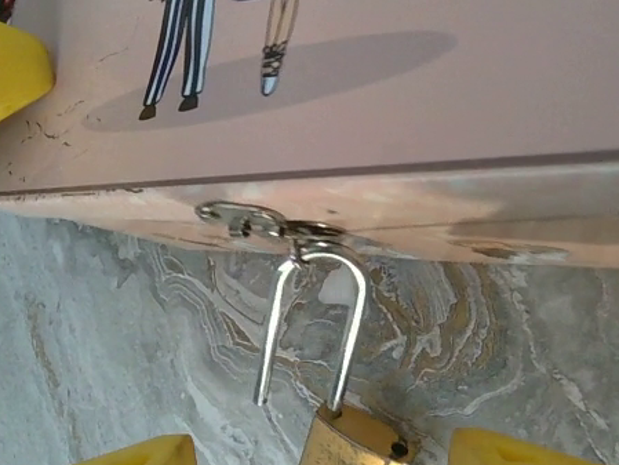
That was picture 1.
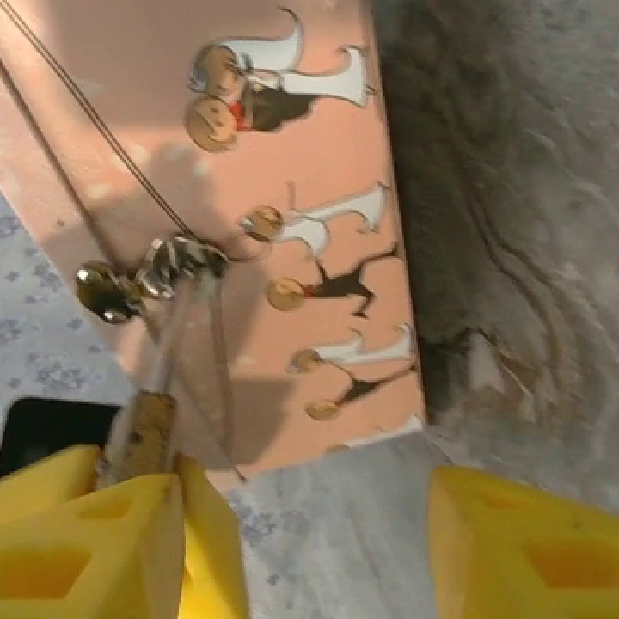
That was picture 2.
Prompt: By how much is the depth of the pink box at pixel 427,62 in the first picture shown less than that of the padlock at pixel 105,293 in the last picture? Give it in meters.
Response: 0.087 meters.

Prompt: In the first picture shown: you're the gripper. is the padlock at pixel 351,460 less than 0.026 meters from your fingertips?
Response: No.

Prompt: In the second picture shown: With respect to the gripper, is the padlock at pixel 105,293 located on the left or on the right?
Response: Left.

